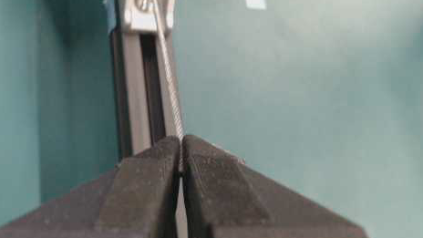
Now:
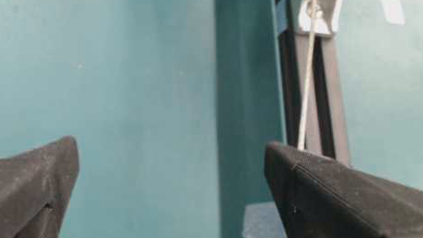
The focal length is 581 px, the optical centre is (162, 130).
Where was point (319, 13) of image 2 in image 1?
[151, 5]
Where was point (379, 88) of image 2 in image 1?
[237, 86]
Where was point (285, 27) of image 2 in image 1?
[115, 24]
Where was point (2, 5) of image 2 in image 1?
out of view
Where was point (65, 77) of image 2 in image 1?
out of view
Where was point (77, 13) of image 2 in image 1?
out of view
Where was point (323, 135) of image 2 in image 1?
hidden
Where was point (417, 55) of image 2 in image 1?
[281, 44]
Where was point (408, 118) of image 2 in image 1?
[270, 118]
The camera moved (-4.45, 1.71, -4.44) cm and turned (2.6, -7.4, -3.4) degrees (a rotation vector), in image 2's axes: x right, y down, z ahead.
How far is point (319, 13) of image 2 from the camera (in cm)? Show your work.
Match in image 1: (151, 5)
Lens distortion: small
Corrected for the turn = (151, 5) rotated by (-2.6, 7.4, 3.4) degrees = (233, 33)
Disparity in x = 233 - 319 = -86 px
Pixels from centre = 233 - 162 = 71 px
Depth = (focal length * move right - pixels from centre * move ahead) / disparity = (581 * (-4.45) - 71 * (-4.44)) / (-86) = (-2585.45 - (-315.24)) / (-86) = -2270.21 / (-86) = 26.4 cm
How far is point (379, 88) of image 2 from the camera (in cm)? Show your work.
Match in image 1: (237, 86)
Lens distortion: small
Corrected for the turn = (237, 86) rotated by (-2.6, 7.4, 3.4) degrees = (317, 119)
Disparity in x = 317 - 379 = -62 px
Pixels from centre = 317 - 162 = 155 px
Depth = (focal length * move right - pixels from centre * move ahead) / disparity = (581 * (-4.45) - 155 * (-4.44)) / (-62) = (-2585.45 - (-688.2)) / (-62) = -1897.25 / (-62) = 30.6 cm
